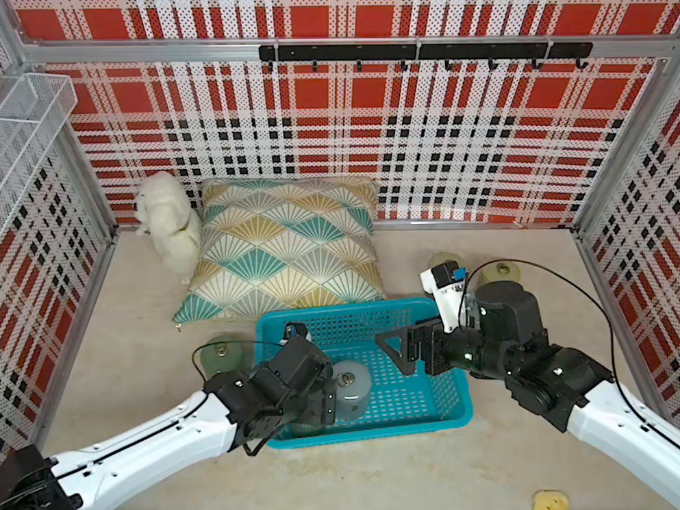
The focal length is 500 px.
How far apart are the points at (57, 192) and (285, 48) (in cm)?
57.9
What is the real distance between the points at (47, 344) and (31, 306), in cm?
9.6
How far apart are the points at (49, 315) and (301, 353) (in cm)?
67.3
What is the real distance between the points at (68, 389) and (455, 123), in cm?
95.6
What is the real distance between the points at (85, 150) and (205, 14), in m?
0.44
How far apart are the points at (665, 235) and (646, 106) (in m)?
0.26
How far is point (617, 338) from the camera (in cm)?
104.8
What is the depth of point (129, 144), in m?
1.11
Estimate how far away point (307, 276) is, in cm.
95.4
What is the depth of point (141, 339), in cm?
103.6
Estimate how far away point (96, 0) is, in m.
0.86
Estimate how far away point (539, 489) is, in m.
0.83
